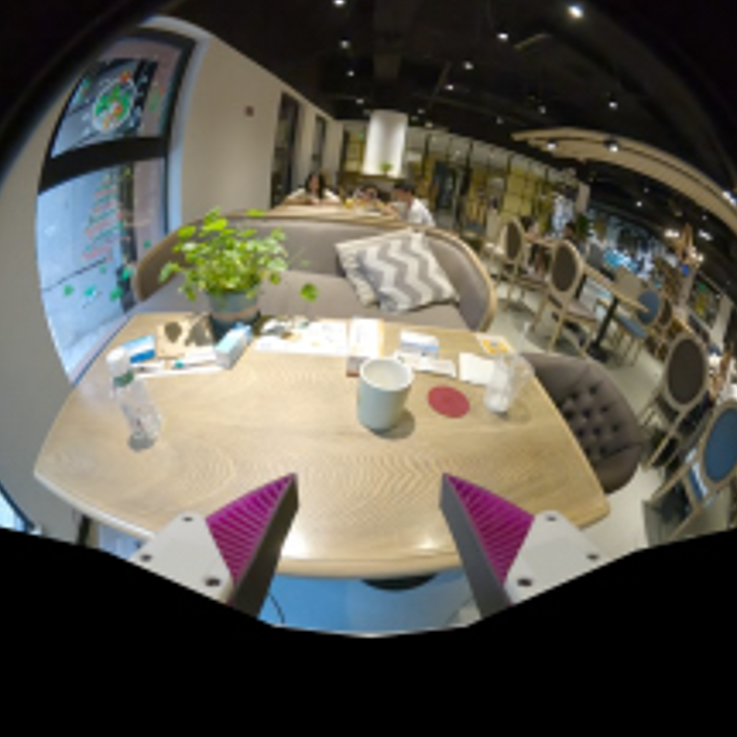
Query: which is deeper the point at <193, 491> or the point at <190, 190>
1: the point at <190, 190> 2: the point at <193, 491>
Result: 1
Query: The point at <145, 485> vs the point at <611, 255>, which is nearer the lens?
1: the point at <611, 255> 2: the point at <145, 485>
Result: 2
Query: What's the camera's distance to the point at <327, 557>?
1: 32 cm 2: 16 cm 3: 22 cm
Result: 1
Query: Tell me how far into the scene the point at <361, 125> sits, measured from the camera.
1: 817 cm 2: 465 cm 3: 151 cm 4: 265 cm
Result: 2
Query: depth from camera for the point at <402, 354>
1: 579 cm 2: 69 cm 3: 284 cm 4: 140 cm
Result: 2
